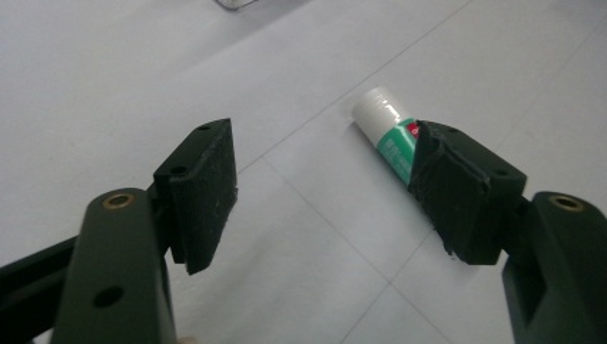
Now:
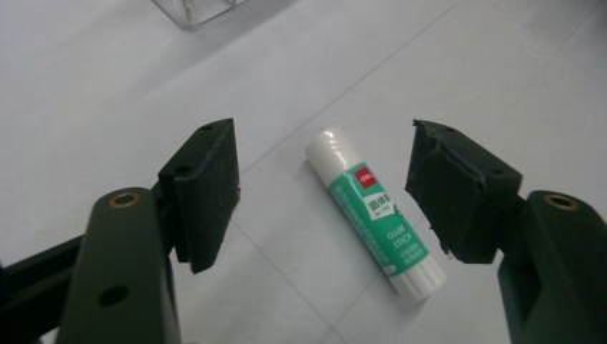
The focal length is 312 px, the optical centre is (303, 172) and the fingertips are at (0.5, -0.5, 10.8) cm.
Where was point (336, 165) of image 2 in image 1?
[386, 119]
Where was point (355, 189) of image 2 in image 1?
[408, 140]
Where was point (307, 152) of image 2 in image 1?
[353, 114]
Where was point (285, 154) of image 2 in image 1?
[330, 118]
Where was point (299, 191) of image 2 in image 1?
[346, 151]
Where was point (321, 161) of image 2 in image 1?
[369, 119]
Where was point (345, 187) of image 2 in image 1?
[397, 139]
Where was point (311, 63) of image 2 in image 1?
[350, 40]
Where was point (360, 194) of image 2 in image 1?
[412, 145]
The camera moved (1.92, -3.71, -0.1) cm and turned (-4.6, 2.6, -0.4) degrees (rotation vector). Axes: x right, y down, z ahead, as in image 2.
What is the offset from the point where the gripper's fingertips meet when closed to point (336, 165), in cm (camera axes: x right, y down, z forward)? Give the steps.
In image 1: (386, 119)
Lens distortion: small
With the camera's turn undone = (386, 119) rotated by (4.6, -2.6, 0.4) degrees = (373, 94)
Shift in y = 94 − 165 = -71 px
Pixels from centre = 94 − 172 = -78 px
Depth = (focal length × move down − pixels from centre × move ahead) / shift = (312 × (-3.71) − (-78) × (-0.1)) / (-71) = (-1157.52 − 7.8) / (-71) = -1165.32 / (-71) = 16.4 cm
Right of the camera = (x − centre x) × depth / focal length = (336 − 303) × 16.4 / 312 = 1.7 cm
Down from the camera = (y − centre y) × depth / focal length = (165 − 172) × 16.4 / 312 = -0.4 cm
Offset = (right, down, depth) − fingertips = (1.7, -0.4, 16.4) − (0.5, -0.5, 10.8) = (1.2, 0.1, 5.6) cm
Would closing now pinch that exact spot? no
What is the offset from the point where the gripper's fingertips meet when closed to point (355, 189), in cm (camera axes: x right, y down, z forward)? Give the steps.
In image 1: (408, 140)
Lens distortion: small
With the camera's turn undone = (408, 140) rotated by (4.6, -2.6, 0.4) degrees = (394, 116)
Shift in y = 116 − 189 = -73 px
Pixels from centre = 116 − 172 = -56 px
Depth = (focal length × move down − pixels from centre × move ahead) / shift = (312 × (-3.71) − (-56) × (-0.1)) / (-73) = (-1157.52 − 5.6) / (-73) = -1163.12 / (-73) = 15.9 cm
Right of the camera = (x − centre x) × depth / focal length = (355 − 303) × 15.9 / 312 = 2.7 cm
Down from the camera = (y − centre y) × depth / focal length = (189 − 172) × 15.9 / 312 = 0.9 cm
Offset = (right, down, depth) − fingertips = (2.7, 0.9, 15.9) − (0.5, -0.5, 10.8) = (2.2, 1.4, 5.1) cm
Would closing now pinch that exact spot? no
